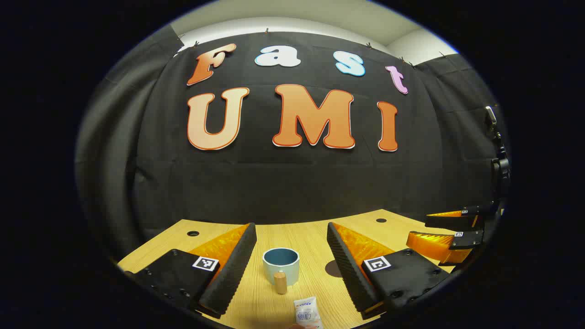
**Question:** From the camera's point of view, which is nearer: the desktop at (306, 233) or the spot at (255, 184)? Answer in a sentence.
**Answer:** Between the desktop at (306, 233) and the spot at (255, 184), the lens is nearest to the desktop at (306, 233).

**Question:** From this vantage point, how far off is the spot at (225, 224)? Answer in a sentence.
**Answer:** The spot at (225, 224) appears at a camera distance of 0.640 m.

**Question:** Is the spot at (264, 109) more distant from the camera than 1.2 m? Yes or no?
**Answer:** no

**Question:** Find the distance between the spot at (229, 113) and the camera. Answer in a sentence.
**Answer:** The distance from the camera to the spot at (229, 113) comes out to 0.634 m.

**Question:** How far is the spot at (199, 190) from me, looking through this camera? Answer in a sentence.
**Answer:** The distance from the camera to the spot at (199, 190) is 0.648 m.

